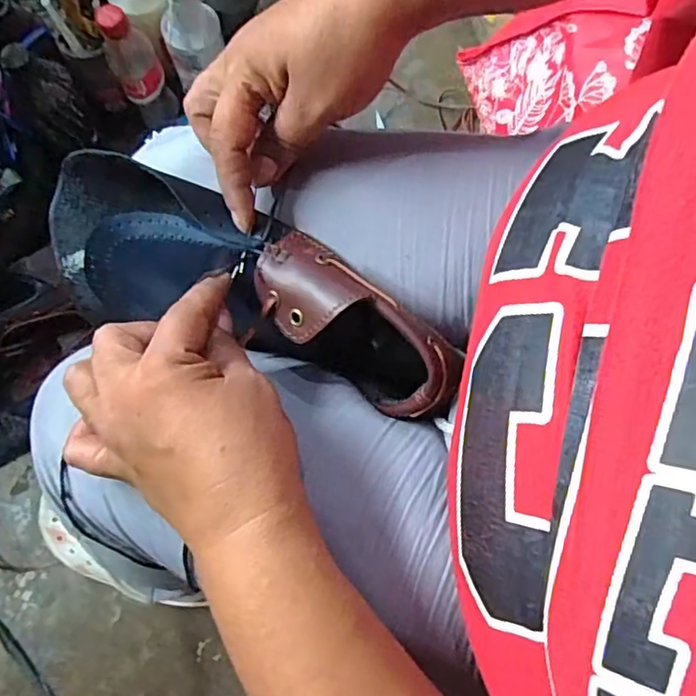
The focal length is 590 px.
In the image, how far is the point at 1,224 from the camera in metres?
0.726

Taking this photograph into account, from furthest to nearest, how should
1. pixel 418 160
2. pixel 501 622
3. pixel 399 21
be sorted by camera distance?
pixel 418 160 > pixel 399 21 > pixel 501 622

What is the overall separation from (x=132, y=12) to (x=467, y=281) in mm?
596

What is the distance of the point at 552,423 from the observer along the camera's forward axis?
19.7cm

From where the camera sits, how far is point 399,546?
28.4cm

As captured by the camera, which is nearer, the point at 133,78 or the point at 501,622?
the point at 501,622

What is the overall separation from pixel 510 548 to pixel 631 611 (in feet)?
0.237

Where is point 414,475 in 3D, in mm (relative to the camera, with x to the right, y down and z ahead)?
(33, 64, 299)

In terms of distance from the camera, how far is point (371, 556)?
28.1 cm

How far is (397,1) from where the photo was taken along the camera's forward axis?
0.259 meters

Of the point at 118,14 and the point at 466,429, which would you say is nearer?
the point at 466,429

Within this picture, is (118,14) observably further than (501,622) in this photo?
Yes

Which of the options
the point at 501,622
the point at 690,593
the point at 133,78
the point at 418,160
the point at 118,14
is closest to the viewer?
the point at 690,593

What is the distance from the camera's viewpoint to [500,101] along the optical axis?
539 millimetres

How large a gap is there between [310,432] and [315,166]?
143 mm

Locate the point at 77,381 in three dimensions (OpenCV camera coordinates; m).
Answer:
(-0.123, 0.015, 0.270)

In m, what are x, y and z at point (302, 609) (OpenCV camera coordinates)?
(-0.017, 0.097, 0.221)

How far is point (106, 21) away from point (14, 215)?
26.5 cm

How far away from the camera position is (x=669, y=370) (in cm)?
14.1

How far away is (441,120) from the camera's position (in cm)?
81.0

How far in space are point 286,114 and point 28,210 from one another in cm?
58.7

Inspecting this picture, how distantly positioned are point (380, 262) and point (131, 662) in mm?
606

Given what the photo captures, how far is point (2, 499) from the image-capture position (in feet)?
2.331
